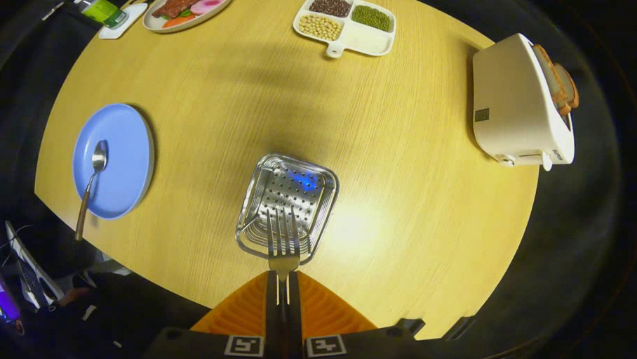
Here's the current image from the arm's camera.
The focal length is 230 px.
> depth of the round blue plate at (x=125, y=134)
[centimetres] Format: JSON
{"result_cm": 27}
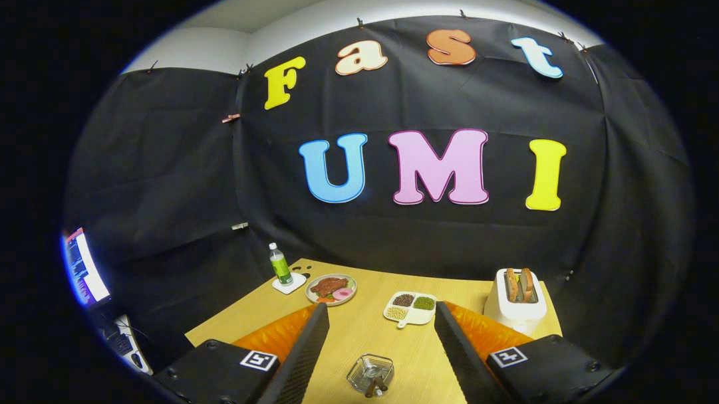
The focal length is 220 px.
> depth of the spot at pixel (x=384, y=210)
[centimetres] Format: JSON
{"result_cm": 85}
